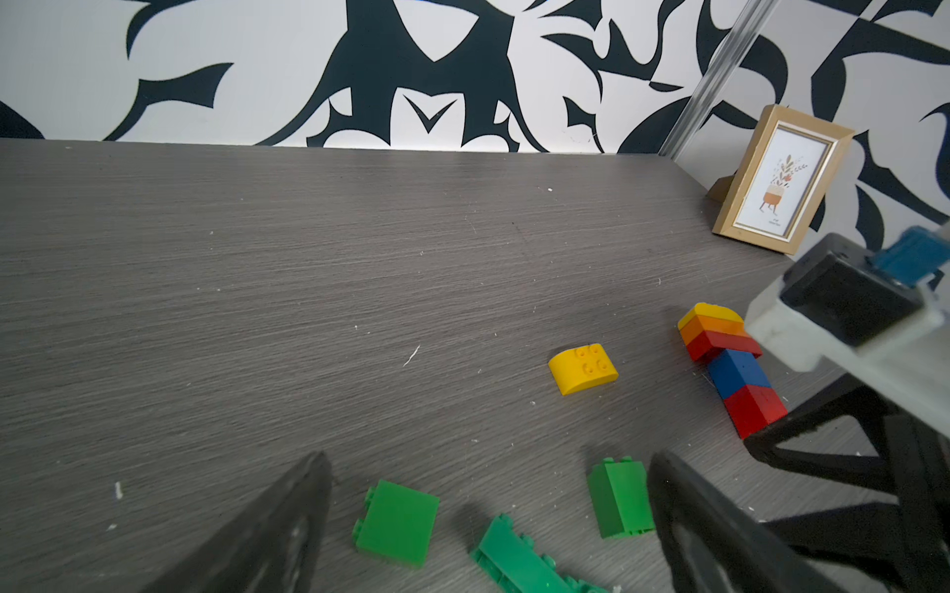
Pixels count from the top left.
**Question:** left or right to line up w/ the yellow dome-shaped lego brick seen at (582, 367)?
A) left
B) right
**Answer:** B) right

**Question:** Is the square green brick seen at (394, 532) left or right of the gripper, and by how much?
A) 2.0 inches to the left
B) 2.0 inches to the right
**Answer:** A) 2.0 inches to the left

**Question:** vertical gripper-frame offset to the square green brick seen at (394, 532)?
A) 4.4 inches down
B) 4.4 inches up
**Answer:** A) 4.4 inches down

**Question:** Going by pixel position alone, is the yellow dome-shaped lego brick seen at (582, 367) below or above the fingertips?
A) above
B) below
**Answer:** A) above

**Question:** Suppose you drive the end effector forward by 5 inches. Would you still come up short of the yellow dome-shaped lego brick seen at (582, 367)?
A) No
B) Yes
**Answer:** B) Yes

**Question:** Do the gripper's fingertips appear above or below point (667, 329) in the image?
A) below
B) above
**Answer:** A) below

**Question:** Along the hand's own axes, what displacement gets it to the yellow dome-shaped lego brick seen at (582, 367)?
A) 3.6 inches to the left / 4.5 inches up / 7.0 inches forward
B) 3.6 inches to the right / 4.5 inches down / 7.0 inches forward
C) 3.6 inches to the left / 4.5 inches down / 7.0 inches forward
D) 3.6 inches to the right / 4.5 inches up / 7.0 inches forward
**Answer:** B) 3.6 inches to the right / 4.5 inches down / 7.0 inches forward

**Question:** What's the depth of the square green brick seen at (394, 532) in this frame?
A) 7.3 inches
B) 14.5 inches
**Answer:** A) 7.3 inches

